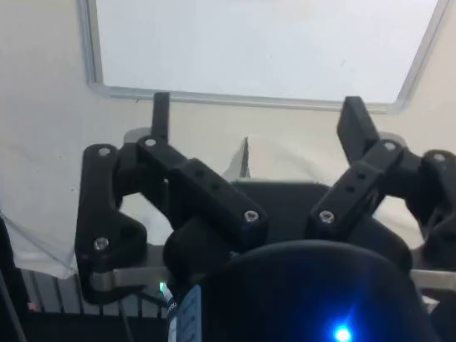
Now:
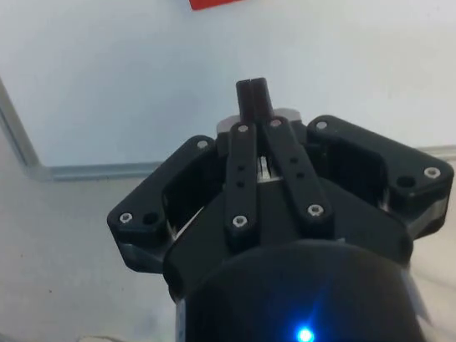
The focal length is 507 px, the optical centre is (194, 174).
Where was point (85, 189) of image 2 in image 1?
[129, 107]
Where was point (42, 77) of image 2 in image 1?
[128, 19]
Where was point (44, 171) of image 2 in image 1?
[105, 89]
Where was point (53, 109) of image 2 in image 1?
[127, 43]
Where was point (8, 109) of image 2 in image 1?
[97, 38]
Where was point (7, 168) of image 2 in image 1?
[78, 83]
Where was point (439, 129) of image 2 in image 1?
[373, 92]
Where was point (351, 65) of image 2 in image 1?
[327, 42]
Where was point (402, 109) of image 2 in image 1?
[353, 76]
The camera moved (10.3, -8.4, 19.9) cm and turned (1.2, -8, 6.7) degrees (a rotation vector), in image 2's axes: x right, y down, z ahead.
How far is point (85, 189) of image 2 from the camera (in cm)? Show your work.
In image 1: (129, 107)
Lens distortion: small
Corrected for the turn = (129, 107) rotated by (-1.2, 8, -6.7) degrees = (193, 122)
Parallax in x = 193 − 85 = 108 px
Pixels from centre = 193 − 194 = -1 px
Depth = (focal length × move right − pixels from centre × move ahead) ÷ parallax = (507 × 10.3 − (-1) × 19.9) ÷ 108 = (5222.1 − (-19.9)) ÷ 108 = 5242 ÷ 108 = 48.5 cm
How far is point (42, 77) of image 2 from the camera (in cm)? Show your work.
In image 1: (128, 19)
Lens distortion: small
Corrected for the turn = (128, 19) rotated by (-1.2, 8, -6.7) degrees = (183, 37)
Parallax in x = 183 − 42 = 141 px
Pixels from centre = 183 − 194 = -11 px
Depth = (focal length × move right − pixels from centre × move ahead) ÷ parallax = (507 × 10.3 − (-11) × 19.9) ÷ 141 = (5222.1 − (-218.9)) ÷ 141 = 5441 ÷ 141 = 38.6 cm
